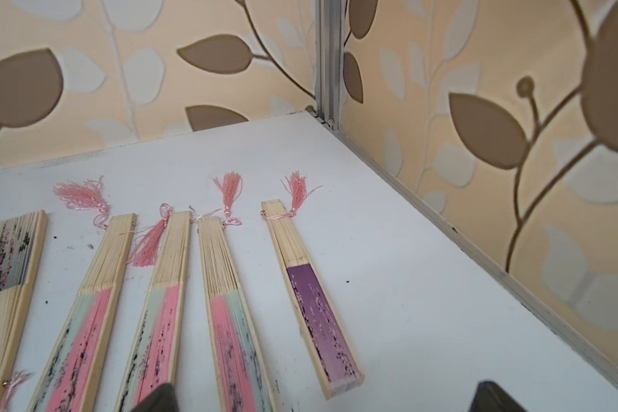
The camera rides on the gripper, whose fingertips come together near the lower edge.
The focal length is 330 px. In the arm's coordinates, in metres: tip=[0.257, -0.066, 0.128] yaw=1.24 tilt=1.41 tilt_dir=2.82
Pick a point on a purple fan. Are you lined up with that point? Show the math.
Purple fan: pixel (321, 326)
Going straight down, the gripper lands: below the image
Gap right in the image ~ -0.003 m
Gap up in the image ~ 0.114 m
Image right, in the arm's axes = (cos(yaw), sin(yaw)) = (cos(1.24), sin(1.24)) = (0.325, 0.946)
Image up, in the arm's axes = (-sin(yaw), cos(yaw)) = (-0.946, 0.325)
Move = gap right * image right + gap up * image up = -0.003 * (0.325, 0.946) + 0.114 * (-0.946, 0.325) = (-0.109, 0.034) m
New position = tip + move = (0.257, -0.066) + (-0.109, 0.034) = (0.148, -0.032) m
Distance to move = sqrt((-0.109)**2 + 0.034**2) = 0.114 m
Lined up (within 0.02 m)? 0.114 >= 0.02, so no
